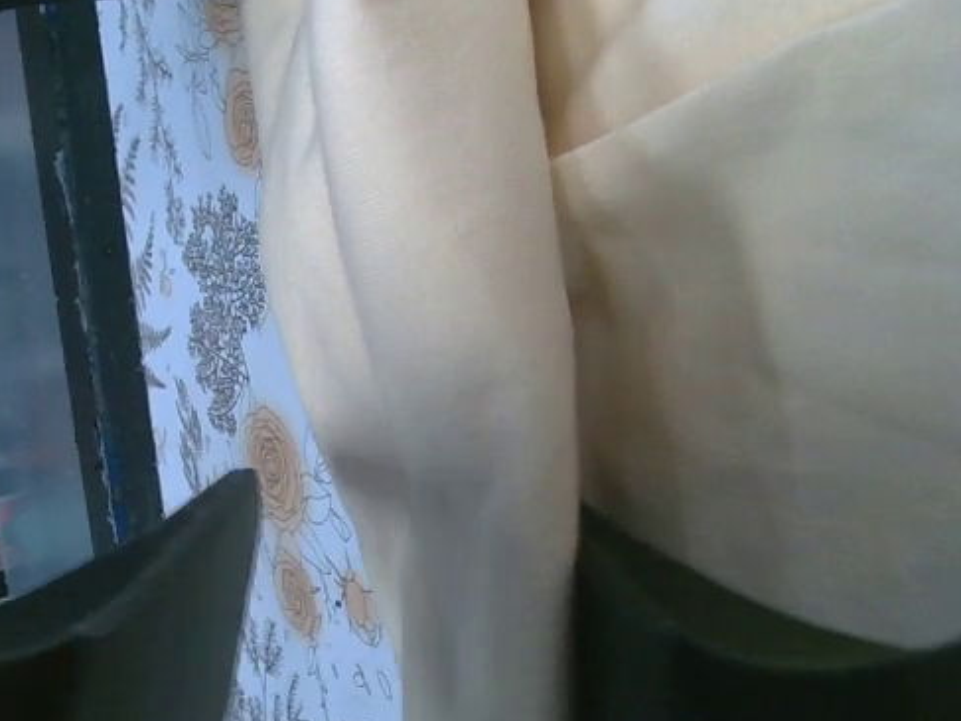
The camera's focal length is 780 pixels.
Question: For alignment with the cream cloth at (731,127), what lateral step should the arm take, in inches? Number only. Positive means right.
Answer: 1.8

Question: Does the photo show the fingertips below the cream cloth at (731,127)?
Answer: yes

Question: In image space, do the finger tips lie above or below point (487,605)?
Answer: above

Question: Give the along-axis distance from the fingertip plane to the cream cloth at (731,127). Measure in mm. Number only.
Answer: 11

